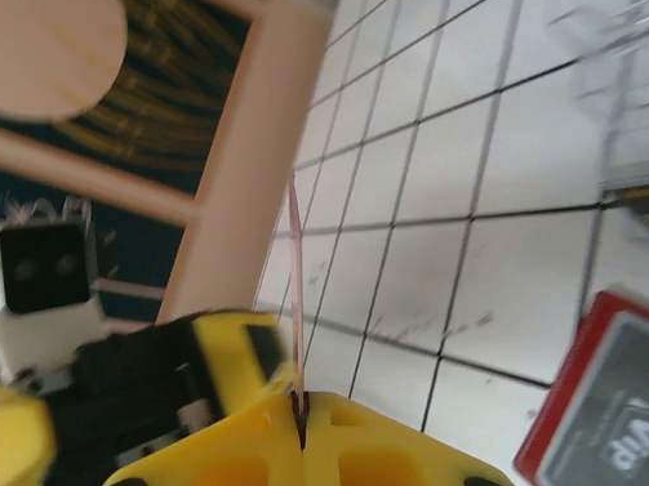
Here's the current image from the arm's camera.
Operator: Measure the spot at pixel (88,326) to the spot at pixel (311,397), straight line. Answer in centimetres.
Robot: 18.7 cm
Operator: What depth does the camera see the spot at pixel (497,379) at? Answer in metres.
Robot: 0.307 m
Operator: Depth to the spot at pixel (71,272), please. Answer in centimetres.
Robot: 23.0 cm
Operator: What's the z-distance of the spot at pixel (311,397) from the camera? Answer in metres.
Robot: 0.087 m
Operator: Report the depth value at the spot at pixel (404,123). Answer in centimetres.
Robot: 49.6 cm
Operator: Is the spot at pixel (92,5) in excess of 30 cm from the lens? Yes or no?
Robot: Yes
